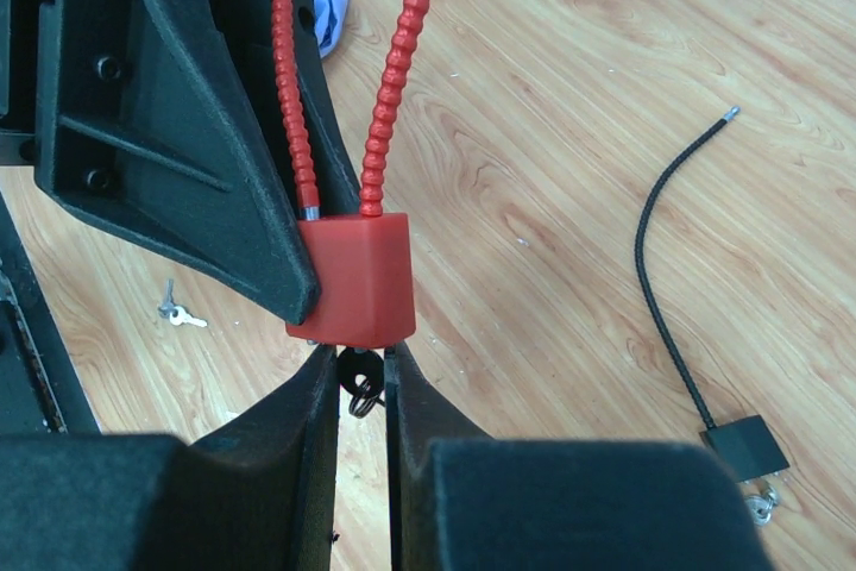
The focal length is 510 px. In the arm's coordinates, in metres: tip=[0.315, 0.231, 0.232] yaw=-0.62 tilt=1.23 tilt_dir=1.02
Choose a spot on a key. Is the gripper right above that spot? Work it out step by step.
Key: pixel (180, 318)
Where the gripper would land: (367, 349)
Offset right in the image ≈ -0.209 m
Offset up in the image ≈ 0.084 m
Image right, in the arm's axes = (cos(yaw), sin(yaw)) = (cos(-0.62), sin(-0.62)) = (0.814, -0.581)
Image up, in the arm's axes = (-sin(yaw), cos(yaw)) = (0.581, 0.814)
Move = offset right × image right + offset up × image up = -0.209 × (0.814, -0.581) + 0.084 × (0.581, 0.814) = (-0.121, 0.190) m
New position = tip + move = (0.315, 0.231) + (-0.121, 0.190) = (0.194, 0.421) m
Length of the move = √((-0.121)² + 0.190²) = 0.225 m
Lined up (within 0.02 m)? 0.225 ≥ 0.02, so no
